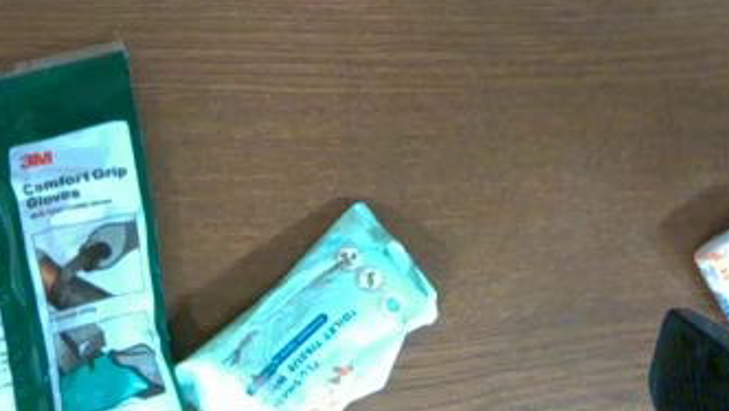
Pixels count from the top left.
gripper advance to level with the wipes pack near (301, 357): 0.166 metres
